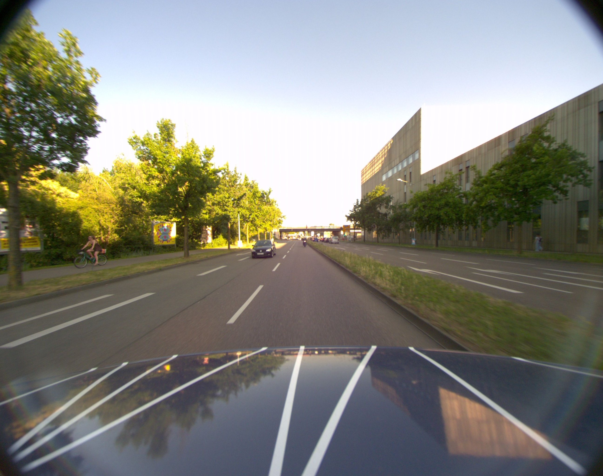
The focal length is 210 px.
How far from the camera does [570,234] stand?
1888 centimetres

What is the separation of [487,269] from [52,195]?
27.6 metres

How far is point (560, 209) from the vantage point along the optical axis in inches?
770

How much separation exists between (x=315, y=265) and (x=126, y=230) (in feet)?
57.0

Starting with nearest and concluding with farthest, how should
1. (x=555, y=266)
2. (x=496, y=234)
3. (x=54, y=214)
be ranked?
1. (x=555, y=266)
2. (x=54, y=214)
3. (x=496, y=234)

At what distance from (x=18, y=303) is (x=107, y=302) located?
2.11 meters

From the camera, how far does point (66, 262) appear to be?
14944mm

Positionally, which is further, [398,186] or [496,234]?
[398,186]

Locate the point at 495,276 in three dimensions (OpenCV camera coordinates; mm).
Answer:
(7569, 1409, 8317)

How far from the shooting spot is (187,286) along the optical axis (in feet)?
25.1

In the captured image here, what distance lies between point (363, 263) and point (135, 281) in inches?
398

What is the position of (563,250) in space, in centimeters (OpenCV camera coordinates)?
(2387, 97, 1938)

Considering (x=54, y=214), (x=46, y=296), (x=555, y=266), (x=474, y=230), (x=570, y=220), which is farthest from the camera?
(x=474, y=230)

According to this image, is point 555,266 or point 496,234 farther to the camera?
point 496,234

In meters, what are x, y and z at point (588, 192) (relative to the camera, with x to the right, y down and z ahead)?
(23.84, -3.98, 17.69)

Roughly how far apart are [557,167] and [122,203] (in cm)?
3196

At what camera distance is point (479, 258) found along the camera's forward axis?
15.5 meters

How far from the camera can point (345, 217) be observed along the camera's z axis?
67.4 metres

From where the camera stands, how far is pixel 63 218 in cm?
1415

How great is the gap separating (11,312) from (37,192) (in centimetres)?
1386

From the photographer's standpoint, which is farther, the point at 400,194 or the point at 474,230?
the point at 400,194

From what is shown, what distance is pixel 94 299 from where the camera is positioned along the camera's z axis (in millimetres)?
6290

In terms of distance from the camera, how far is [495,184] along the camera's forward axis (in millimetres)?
16566
